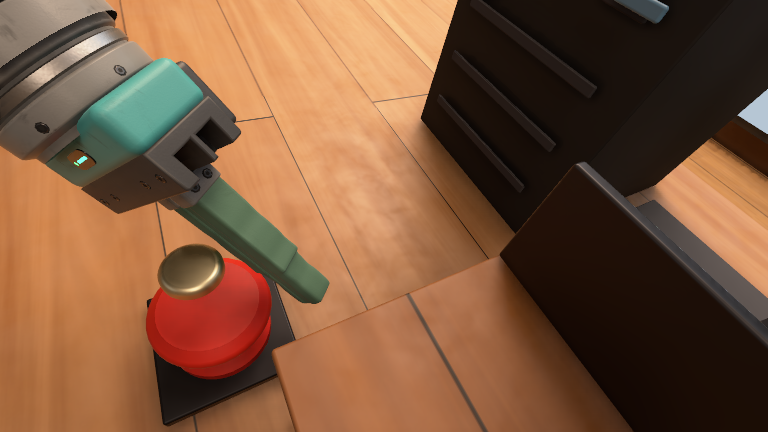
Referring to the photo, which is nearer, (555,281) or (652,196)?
(555,281)

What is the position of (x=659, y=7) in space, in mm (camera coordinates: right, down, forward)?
(165, -125, 206)

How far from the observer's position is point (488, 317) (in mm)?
189

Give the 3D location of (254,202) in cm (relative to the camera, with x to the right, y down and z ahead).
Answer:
(-13.0, -1.4, 34.5)

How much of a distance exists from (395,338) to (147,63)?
163 millimetres

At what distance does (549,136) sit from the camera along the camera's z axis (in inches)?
12.26

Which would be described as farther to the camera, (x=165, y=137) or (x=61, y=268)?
(x=61, y=268)

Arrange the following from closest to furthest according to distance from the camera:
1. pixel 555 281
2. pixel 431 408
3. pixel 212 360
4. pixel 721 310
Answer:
pixel 721 310
pixel 431 408
pixel 555 281
pixel 212 360

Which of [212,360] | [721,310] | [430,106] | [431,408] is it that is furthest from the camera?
[430,106]

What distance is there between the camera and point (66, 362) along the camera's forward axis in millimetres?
235

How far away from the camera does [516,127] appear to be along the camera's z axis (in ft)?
1.119

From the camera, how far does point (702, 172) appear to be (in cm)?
196.2

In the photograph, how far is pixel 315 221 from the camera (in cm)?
34.4

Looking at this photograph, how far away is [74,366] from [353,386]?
21.5 cm

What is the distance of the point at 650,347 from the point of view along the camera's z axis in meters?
0.146

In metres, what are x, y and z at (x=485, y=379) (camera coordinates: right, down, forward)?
(0.050, 0.080, 0.168)

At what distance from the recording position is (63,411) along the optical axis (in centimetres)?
21.9

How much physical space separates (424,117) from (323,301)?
295 mm

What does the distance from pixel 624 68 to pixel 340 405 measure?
0.931 ft

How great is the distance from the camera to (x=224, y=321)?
212 millimetres

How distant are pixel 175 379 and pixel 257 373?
0.053 meters

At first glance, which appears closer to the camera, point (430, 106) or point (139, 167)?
point (139, 167)

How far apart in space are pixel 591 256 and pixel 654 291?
27 millimetres
